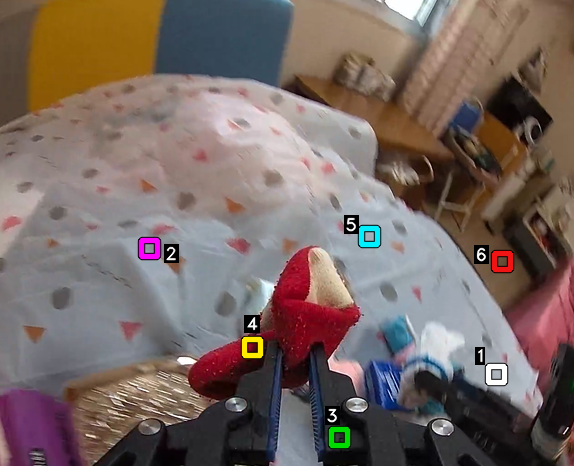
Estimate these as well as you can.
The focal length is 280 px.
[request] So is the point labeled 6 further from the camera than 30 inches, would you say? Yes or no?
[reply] Yes
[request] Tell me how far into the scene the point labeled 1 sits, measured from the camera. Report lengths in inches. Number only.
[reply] 13.7
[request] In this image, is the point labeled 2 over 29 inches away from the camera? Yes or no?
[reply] No
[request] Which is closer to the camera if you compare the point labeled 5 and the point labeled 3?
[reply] point labeled 3
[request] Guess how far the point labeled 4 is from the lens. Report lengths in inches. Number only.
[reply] 4.3
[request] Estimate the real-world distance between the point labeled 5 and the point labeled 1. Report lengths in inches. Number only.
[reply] 13.9
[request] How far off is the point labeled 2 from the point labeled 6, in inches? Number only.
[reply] 87.6
